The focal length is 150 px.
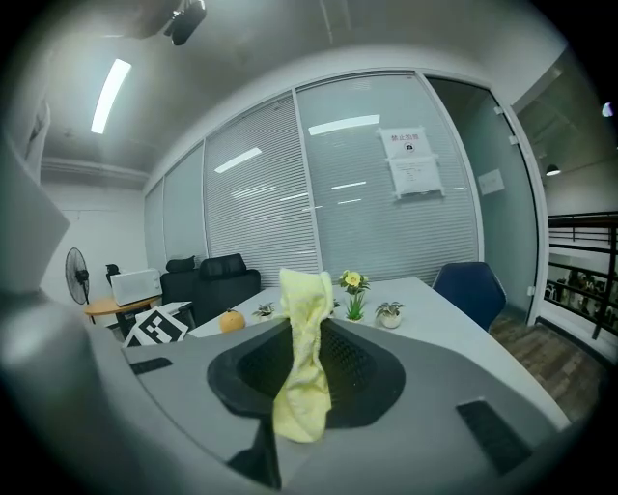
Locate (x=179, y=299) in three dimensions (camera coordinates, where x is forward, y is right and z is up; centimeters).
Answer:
(102.5, -114.6, -48.6)

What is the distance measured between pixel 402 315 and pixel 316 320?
50.5 cm

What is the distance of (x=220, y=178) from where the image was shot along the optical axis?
47.68 inches

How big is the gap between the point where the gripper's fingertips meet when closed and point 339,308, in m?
0.546

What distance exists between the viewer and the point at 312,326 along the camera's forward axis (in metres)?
0.100

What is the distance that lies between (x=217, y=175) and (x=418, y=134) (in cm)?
171.4

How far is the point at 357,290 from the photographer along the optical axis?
0.548 metres

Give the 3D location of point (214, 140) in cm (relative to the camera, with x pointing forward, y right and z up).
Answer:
(124.9, -100.8, 115.9)

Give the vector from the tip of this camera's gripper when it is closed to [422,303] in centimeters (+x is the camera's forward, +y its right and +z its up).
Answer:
(36.1, 47.1, -17.7)

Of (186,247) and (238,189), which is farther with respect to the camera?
(186,247)

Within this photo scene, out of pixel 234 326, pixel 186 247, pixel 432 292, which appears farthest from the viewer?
pixel 186 247

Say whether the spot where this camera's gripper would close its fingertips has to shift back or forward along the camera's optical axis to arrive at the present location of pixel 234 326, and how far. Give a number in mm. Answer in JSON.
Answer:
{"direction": "forward", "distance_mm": 369}

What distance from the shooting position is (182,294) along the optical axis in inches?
40.69

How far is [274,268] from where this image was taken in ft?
3.516

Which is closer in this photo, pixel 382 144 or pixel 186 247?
pixel 382 144

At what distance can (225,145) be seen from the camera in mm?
1194

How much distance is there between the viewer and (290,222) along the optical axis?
3.331ft

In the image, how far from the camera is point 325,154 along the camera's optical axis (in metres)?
0.916

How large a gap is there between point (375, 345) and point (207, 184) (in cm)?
175.5

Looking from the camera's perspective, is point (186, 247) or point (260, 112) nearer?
point (260, 112)

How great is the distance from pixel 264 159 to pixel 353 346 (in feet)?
4.263

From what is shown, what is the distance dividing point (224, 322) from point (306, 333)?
533 mm

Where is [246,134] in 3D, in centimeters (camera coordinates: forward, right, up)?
(111.0, -55.2, 103.0)

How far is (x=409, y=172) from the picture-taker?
0.748 meters

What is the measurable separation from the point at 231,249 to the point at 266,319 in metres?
0.890

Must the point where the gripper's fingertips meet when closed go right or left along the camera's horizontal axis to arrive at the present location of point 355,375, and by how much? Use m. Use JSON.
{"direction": "right", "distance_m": 0.033}

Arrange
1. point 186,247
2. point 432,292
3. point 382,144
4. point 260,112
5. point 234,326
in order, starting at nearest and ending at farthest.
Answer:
point 234,326, point 432,292, point 382,144, point 260,112, point 186,247
